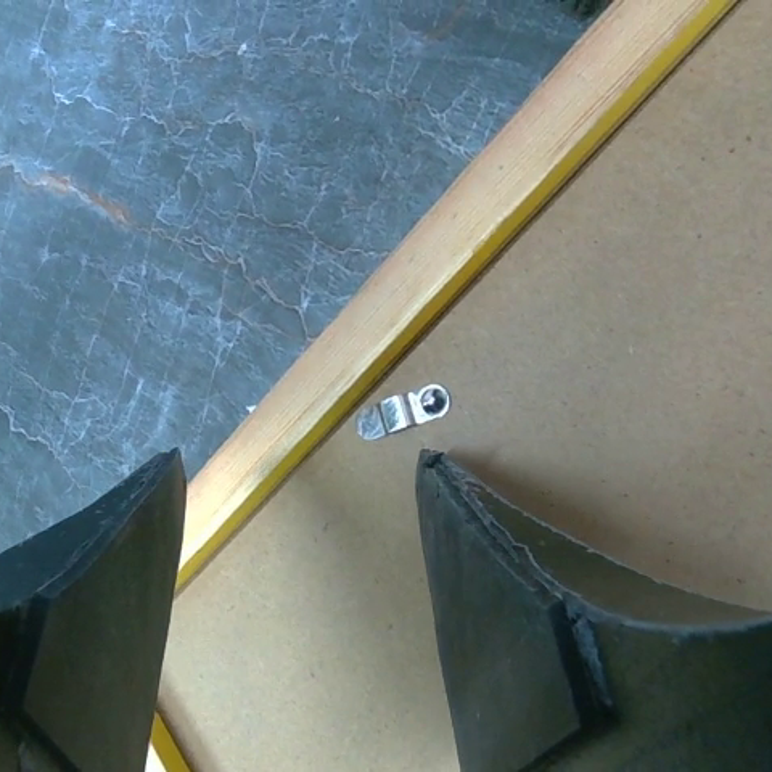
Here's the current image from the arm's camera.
Give the distance from the end effector fingertips to the small metal clip located at 406,412. (in centimeters)
2.8 cm.
